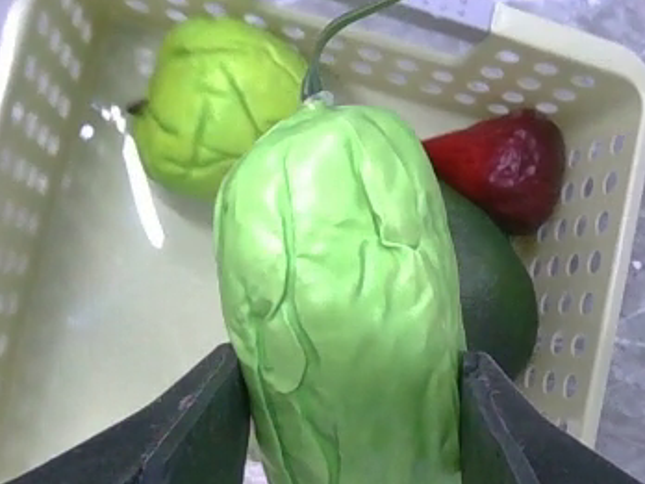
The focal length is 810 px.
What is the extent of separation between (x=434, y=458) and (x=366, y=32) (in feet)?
0.62

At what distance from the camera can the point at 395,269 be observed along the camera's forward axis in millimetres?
125

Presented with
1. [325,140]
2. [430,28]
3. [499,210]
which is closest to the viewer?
[325,140]

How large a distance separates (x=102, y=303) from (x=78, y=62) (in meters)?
0.09

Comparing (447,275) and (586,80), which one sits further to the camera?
(586,80)

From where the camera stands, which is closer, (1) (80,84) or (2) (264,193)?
(2) (264,193)

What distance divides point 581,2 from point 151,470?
0.34 metres

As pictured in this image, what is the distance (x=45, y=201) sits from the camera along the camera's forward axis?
303 millimetres

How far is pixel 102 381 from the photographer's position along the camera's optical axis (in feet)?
1.04

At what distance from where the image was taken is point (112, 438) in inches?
3.94

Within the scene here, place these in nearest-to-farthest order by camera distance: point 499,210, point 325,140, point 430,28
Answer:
1. point 325,140
2. point 430,28
3. point 499,210

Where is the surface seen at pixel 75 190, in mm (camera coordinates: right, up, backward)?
(-95, 20, -322)

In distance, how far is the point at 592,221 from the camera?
0.947 ft

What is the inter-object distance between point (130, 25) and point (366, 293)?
0.779 ft

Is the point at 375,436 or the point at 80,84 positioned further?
the point at 80,84

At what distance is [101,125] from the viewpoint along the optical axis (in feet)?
1.07

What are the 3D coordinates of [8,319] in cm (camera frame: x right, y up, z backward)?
(-11.0, -2.8, -29.2)

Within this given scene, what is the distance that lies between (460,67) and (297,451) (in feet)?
0.66

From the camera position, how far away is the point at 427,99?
33.5 cm

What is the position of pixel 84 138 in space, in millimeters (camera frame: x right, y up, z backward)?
(-92, 40, -323)

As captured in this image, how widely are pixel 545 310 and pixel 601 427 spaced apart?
0.08 meters

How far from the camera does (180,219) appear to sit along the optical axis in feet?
1.07

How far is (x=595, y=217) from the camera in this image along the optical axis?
11.30 inches
